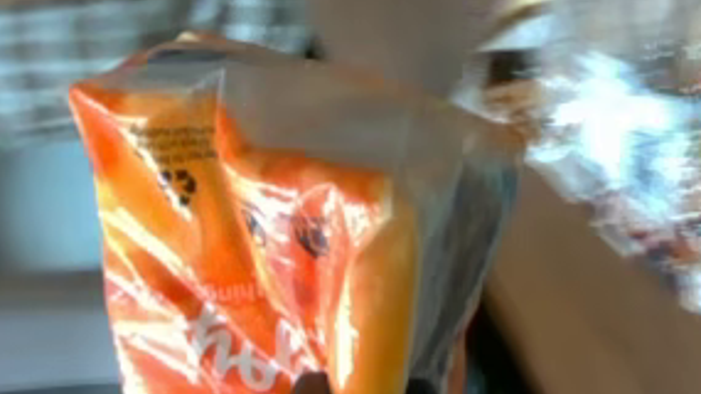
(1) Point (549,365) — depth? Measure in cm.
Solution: 39.7 centimeters.
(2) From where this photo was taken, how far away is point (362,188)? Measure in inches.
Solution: 3.2 inches.
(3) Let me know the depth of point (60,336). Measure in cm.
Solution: 45.1 centimeters.
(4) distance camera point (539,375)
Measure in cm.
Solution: 41.1 centimeters.
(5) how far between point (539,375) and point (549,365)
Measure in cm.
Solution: 1.6 centimeters.
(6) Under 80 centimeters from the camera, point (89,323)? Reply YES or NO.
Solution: YES.
